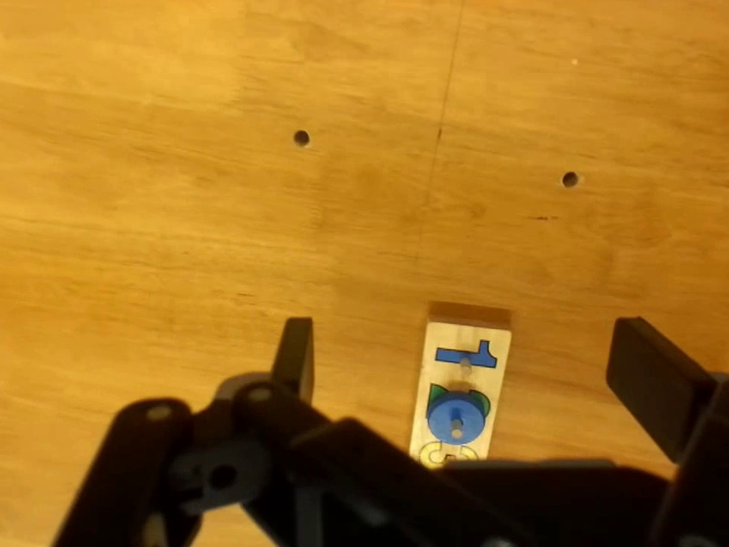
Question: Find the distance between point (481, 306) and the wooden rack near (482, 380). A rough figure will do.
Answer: About 0.05 meters.

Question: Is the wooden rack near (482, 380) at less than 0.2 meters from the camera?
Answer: no

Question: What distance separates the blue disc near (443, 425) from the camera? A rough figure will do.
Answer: The blue disc near (443, 425) sits about 0.37 meters away.

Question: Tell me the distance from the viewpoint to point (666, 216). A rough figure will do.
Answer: Roughly 0.33 meters from the viewpoint.

